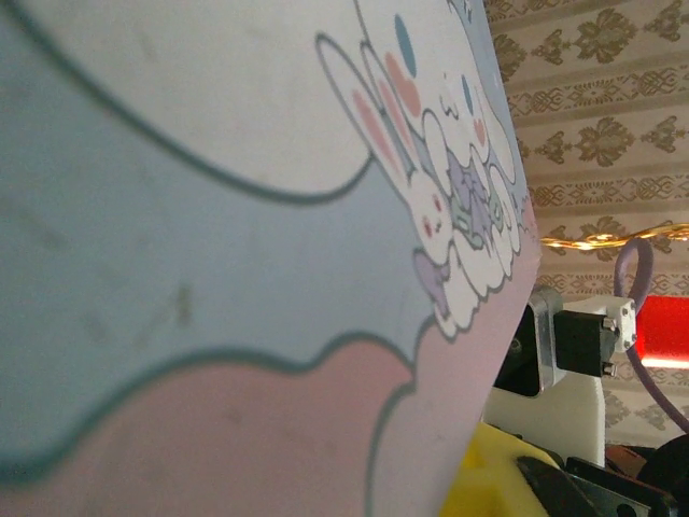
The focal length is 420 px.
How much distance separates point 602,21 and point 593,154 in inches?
6.96

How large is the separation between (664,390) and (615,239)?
28.4 centimetres

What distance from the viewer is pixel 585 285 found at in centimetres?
64.8

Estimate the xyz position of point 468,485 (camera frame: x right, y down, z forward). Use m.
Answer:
(0.017, 0.032, 0.059)

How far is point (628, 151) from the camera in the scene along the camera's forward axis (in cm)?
58.6

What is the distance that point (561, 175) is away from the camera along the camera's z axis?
63.0 centimetres

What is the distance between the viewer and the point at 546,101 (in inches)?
24.23

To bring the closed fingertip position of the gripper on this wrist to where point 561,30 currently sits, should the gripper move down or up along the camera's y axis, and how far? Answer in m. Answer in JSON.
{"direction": "up", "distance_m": 0.358}

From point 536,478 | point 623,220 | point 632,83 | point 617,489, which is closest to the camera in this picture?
point 536,478

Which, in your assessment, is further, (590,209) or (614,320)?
(590,209)

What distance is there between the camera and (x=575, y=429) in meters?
0.17

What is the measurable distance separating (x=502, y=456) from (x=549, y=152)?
2.166 ft

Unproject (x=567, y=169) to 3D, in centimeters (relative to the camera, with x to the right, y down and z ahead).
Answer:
(32.9, -13.4, 62.4)

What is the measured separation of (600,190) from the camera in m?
0.61

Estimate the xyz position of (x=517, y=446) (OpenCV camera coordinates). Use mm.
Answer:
(27, 30, 66)

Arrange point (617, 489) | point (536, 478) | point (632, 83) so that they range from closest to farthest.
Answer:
point (536, 478)
point (617, 489)
point (632, 83)

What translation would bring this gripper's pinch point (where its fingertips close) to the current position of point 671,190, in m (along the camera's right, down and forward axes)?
(0.445, -0.130, 0.481)

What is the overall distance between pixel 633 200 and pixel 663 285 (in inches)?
5.25

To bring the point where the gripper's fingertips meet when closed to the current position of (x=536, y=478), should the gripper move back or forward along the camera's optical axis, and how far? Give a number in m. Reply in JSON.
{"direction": "back", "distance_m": 0.036}

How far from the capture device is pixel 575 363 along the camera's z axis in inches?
6.33

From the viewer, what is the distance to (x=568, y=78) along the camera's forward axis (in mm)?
597

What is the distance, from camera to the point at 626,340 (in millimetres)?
169

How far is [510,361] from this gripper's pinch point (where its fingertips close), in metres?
0.10

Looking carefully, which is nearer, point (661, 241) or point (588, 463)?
point (588, 463)

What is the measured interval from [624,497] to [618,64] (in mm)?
612

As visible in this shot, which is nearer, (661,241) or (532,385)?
(532,385)

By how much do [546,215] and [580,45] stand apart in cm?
24.3
